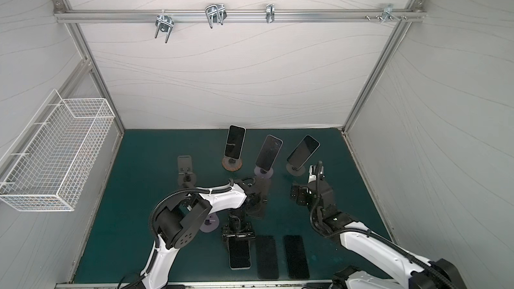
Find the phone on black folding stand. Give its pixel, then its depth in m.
(297, 264), 0.816 m
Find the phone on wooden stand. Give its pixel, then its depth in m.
(237, 134), 1.021 m
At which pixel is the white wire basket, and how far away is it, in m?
(47, 164), 0.701 m
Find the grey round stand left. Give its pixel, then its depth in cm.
(186, 179), 105.8 cm
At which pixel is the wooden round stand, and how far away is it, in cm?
(231, 165), 110.1 cm
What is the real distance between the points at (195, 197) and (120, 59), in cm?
73.6
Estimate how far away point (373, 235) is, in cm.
55.2
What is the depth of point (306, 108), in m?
1.19
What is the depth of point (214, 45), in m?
0.93
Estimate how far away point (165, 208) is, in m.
0.55
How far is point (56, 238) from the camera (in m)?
0.79
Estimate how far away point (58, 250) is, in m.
0.79
